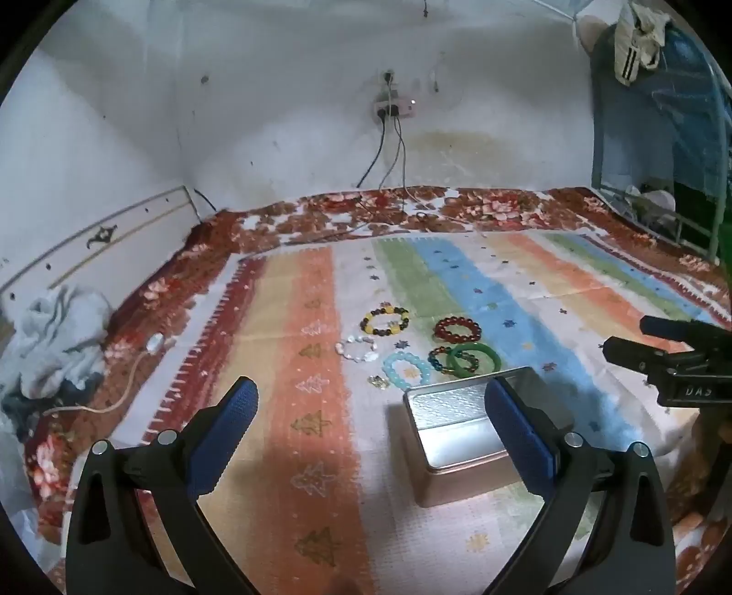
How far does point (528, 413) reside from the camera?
0.253ft

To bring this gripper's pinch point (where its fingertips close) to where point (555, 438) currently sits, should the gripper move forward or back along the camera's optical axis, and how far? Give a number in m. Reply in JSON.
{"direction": "back", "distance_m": 0.068}

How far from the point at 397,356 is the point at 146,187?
1.089m

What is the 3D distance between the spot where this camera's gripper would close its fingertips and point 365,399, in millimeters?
206

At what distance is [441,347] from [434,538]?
269 mm

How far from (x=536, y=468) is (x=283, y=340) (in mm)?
418

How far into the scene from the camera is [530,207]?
3.312ft

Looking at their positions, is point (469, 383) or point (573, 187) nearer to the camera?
point (469, 383)

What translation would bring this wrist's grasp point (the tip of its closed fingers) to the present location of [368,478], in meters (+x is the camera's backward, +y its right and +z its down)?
(-0.096, -0.002, 0.131)

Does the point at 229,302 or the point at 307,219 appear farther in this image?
the point at 307,219

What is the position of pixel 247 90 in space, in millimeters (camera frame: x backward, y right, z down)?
(-878, -535, -923)

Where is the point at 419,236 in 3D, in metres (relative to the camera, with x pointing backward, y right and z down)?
(-0.841, 0.151, -0.201)

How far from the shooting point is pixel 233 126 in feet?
3.133

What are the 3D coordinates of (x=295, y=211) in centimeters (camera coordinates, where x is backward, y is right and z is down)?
(-107.4, -30.5, -37.1)

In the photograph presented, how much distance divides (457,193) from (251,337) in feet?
3.268

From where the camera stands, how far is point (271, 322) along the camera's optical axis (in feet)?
1.576

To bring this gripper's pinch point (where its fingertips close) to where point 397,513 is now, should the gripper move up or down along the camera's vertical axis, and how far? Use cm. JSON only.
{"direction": "down", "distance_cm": 15.0}

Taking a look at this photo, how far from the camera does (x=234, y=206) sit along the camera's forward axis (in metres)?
1.144

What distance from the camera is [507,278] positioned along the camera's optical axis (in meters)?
0.577

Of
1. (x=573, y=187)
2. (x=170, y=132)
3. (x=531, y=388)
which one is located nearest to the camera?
(x=531, y=388)

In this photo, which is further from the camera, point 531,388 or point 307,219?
point 307,219

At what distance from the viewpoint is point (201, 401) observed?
310 mm

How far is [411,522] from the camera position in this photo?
0.607 ft

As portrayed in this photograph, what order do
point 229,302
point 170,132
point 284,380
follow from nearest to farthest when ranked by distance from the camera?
point 284,380
point 229,302
point 170,132

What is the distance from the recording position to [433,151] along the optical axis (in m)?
1.089

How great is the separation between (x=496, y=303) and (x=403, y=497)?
39.6cm

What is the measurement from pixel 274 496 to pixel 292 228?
0.879m
